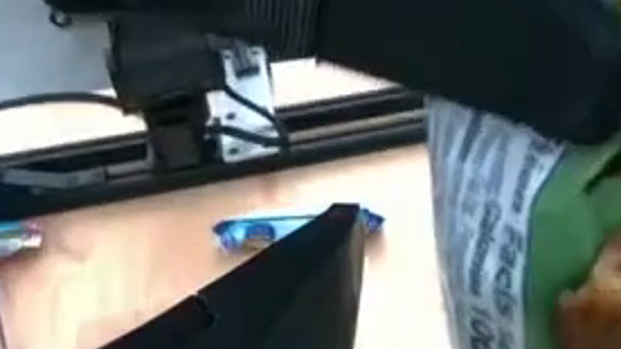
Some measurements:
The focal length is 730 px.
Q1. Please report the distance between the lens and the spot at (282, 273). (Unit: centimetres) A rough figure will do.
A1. 8 centimetres, roughly.

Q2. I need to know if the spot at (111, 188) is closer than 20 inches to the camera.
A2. Nope

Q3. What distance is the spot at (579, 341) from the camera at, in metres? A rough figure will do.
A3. It's about 0.08 metres away.

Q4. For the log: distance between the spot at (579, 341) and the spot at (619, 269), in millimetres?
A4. Close to 12 millimetres.

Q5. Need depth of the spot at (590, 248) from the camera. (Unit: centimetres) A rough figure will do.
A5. Looks like 8 centimetres.

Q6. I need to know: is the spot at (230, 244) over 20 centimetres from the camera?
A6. Yep

